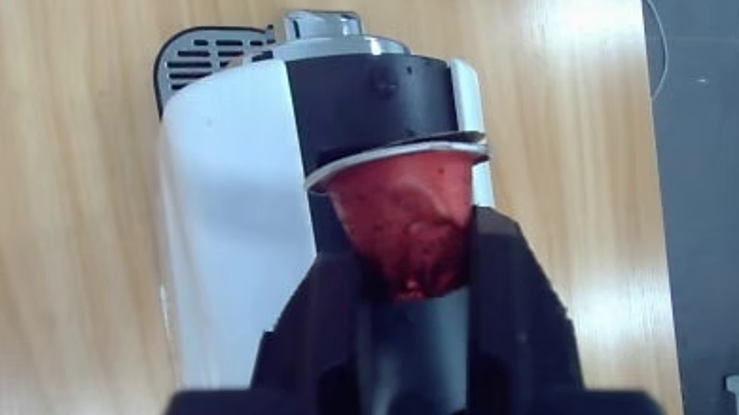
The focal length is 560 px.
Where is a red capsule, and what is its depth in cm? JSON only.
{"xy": [402, 224], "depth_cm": 10.1}
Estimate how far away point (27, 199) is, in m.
0.30
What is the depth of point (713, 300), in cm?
165.9
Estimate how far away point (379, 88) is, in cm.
15.2
